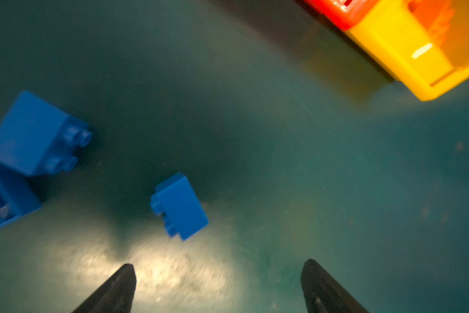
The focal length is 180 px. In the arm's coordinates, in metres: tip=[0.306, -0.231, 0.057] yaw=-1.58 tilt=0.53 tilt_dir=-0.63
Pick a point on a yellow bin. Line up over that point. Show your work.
Yellow bin: pixel (431, 64)
Going straight down, the gripper lands at: (192, 229)
Offset right in the picture: about 0.188 m
Offset up in the picture: about 0.124 m
Picture right, in the arm's axes = (cos(yaw), sin(yaw)) = (cos(-1.58), sin(-1.58)) = (-0.009, -1.000)
Picture up, in the arm's axes = (-sin(yaw), cos(yaw)) = (1.000, -0.009)
Move = offset right * picture right + offset up * picture up = 0.188 * (-0.009, -1.000) + 0.124 * (1.000, -0.009) = (0.122, -0.189) m
New position = tip + move = (0.306, -0.231) + (0.122, -0.189) = (0.428, -0.420) m
Length of the move = sqrt(0.122^2 + (-0.189)^2) = 0.225 m
Already lined up (within 0.02 m)? 0.225 >= 0.02, so no
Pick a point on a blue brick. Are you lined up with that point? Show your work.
Blue brick: pixel (34, 141)
Going straight down, the gripper lands at: (192, 229)
Offset right in the picture: about -0.081 m
Offset up in the picture: about 0.061 m
Picture right, in the arm's axes = (cos(yaw), sin(yaw)) = (cos(-1.58), sin(-1.58)) = (-0.009, -1.000)
Picture up, in the arm's axes = (-sin(yaw), cos(yaw)) = (1.000, -0.009)
Move = offset right * picture right + offset up * picture up = -0.081 * (-0.009, -1.000) + 0.061 * (1.000, -0.009) = (0.062, 0.080) m
New position = tip + move = (0.306, -0.231) + (0.062, 0.080) = (0.368, -0.151) m
Length of the move = sqrt(0.062^2 + 0.080^2) = 0.101 m
Lined up (within 0.02 m)? 0.101 >= 0.02, so no
